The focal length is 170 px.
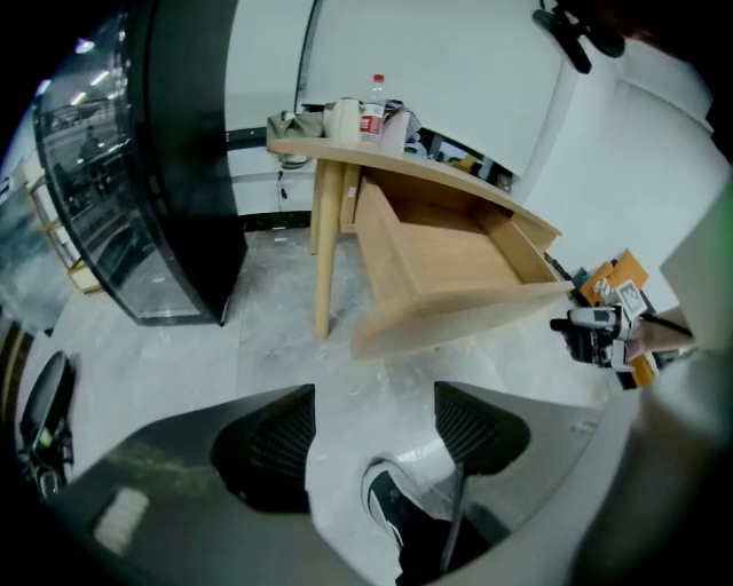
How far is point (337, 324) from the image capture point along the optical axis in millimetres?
526

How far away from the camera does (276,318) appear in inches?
19.53

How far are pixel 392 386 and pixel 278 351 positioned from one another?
32.7 cm

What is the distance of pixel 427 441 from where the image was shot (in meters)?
0.344

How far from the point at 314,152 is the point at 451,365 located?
0.618 meters

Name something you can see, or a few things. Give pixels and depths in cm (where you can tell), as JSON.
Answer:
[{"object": "coffee table", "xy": [345, 152], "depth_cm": 16.7}, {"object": "bottle", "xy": [373, 109]}]

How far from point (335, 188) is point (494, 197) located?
271 millimetres

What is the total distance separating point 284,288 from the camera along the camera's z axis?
0.578 metres

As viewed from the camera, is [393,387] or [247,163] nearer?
[393,387]

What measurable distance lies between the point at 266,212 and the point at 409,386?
960mm

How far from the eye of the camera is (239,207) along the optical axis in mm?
659

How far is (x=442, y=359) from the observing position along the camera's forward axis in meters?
0.508

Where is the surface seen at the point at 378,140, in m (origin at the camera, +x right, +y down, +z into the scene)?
(0.024, -0.487, 0.435)

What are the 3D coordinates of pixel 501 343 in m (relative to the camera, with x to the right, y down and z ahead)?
(0.538, 0.208, 0.595)

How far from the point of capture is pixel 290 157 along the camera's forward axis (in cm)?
53.7

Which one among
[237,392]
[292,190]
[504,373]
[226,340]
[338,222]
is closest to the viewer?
[338,222]

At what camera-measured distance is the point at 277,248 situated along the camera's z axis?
0.721m
